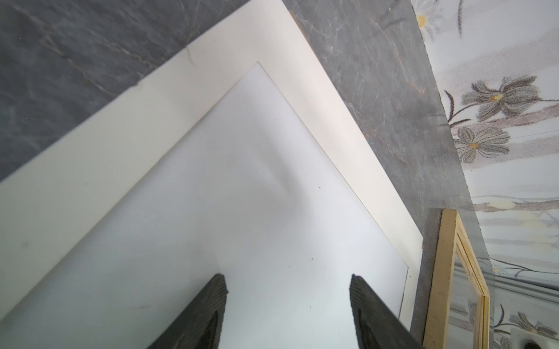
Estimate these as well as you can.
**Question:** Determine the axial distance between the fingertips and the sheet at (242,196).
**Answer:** 3.0 cm

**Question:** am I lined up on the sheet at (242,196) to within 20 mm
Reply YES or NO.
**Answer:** NO

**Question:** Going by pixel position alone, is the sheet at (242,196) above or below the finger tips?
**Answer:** above

